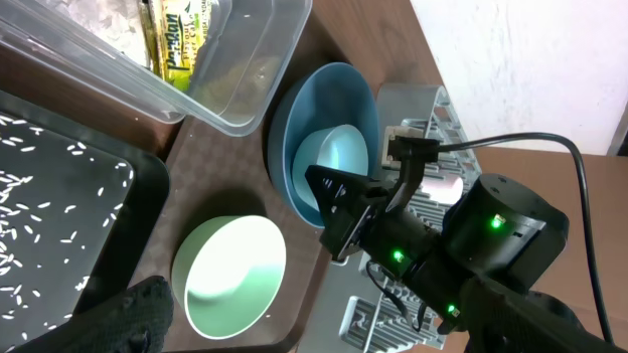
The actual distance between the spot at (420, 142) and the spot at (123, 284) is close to 26.4 centimeters.
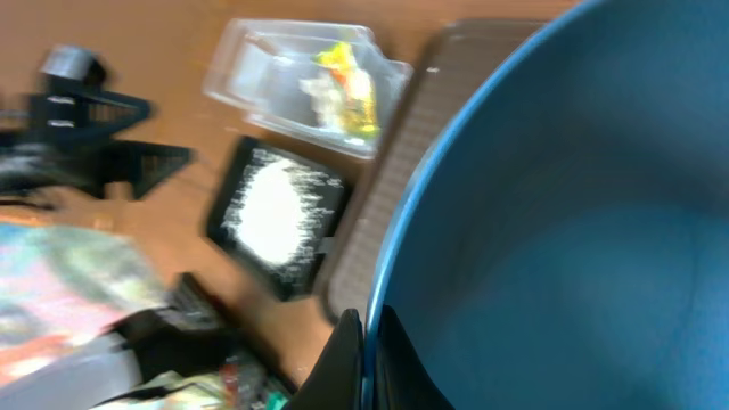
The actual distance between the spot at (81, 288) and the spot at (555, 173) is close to 110.3 centimeters.
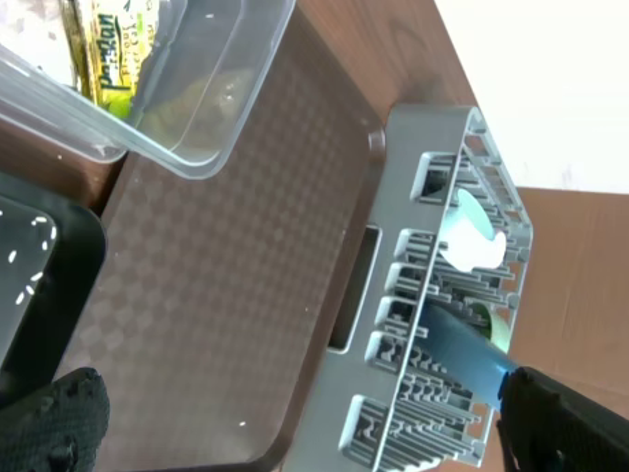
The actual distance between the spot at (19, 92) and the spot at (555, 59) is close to 70.0 centimeters.
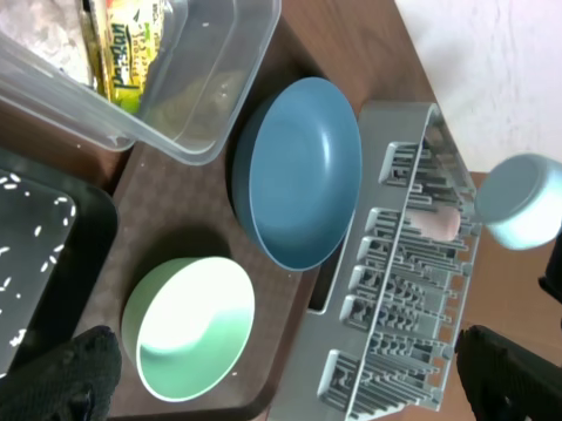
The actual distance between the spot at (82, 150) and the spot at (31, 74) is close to 11.8 centimeters.
